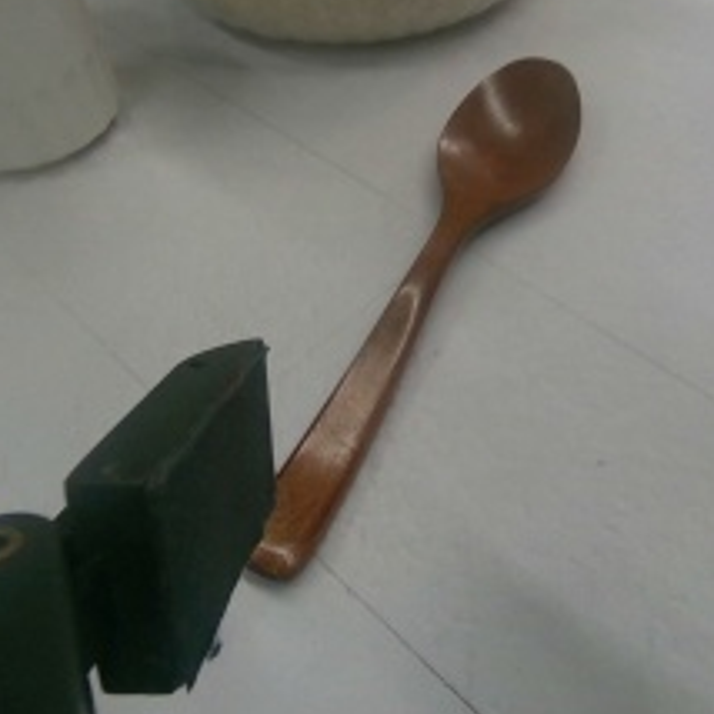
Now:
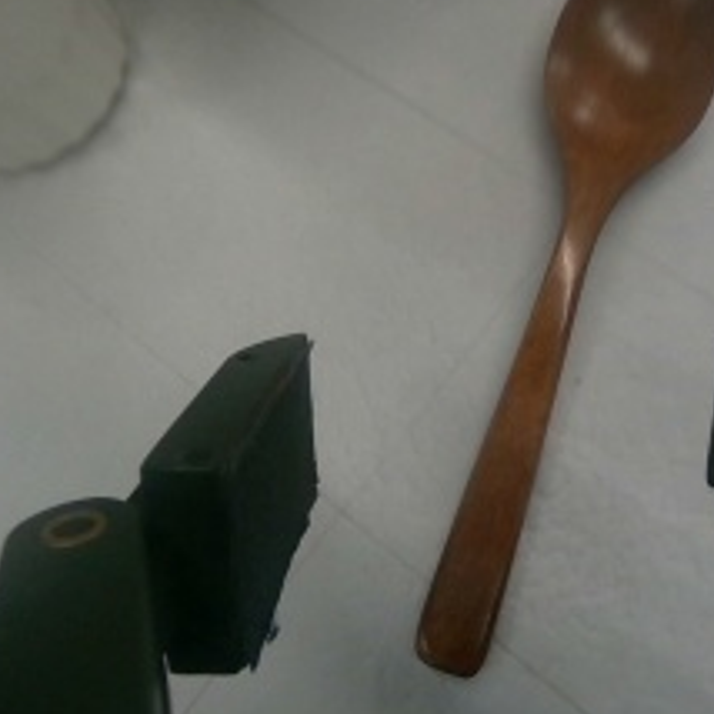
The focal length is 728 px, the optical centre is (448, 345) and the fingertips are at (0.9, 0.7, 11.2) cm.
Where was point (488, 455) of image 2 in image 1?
[340, 393]
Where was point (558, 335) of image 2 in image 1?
[413, 311]
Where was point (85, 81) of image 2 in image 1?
[77, 111]
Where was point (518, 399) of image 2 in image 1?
[369, 360]
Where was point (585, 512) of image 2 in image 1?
[427, 456]
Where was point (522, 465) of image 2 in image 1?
[369, 413]
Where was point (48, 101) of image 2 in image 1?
[43, 112]
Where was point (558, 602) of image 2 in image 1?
[389, 531]
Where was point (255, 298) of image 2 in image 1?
[174, 278]
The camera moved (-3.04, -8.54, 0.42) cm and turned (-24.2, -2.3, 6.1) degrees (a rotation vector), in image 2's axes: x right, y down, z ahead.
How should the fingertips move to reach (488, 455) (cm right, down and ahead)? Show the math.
Match in image 1: (340, 393)
Lens distortion: small
With the camera's turn undone = (340, 393) rotated by (24.2, 2.3, -6.1) degrees = (353, 86)
Shift in y = 86 - 455 = -369 px
Pixels from centre = 86 - 345 = -259 px
Depth = (focal length * move down - pixels from centre * move ahead) / shift = (728 * (-8.54) - (-259) * 0.42) / (-369) = (-6217.12 - (-108.78)) / (-369) = -6108.34 / (-369) = 16.6 cm
Right of the camera = (x - centre x) * depth / focal length = (488 - 448) * 16.6 / 728 = 0.9 cm
Down from the camera = (y - centre y) * depth / focal length = (455 - 345) * 16.6 / 728 = 2.5 cm
Offset = (right, down, depth) - fingertips = (0.9, 2.5, 16.6) - (0.9, 0.7, 11.2) = (0.0, 1.8, 5.4) cm
Would closing now pinch that exact spot? no
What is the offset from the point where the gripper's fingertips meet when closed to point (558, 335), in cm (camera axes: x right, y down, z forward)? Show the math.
Match in image 1: (413, 311)
Lens distortion: small
With the camera's turn undone = (413, 311) rotated by (24.2, 2.3, -6.1) degrees = (419, -20)
Shift in y = -20 - 335 = -355 px
Pixels from centre = -20 - 345 = -365 px
Depth = (focal length * move down - pixels from centre * move ahead) / shift = (728 * (-8.54) - (-365) * 0.42) / (-355) = (-6217.12 - (-153.3)) / (-355) = -6063.82 / (-355) = 17.1 cm
Right of the camera = (x - centre x) * depth / focal length = (558 - 448) * 17.1 / 728 = 2.6 cm
Down from the camera = (y - centre y) * depth / focal length = (335 - 345) * 17.1 / 728 = -0.2 cm
Offset = (right, down, depth) - fingertips = (2.6, -0.2, 17.1) - (0.9, 0.7, 11.2) = (1.7, -0.9, 5.9) cm
Would closing now pinch that exact spot? no
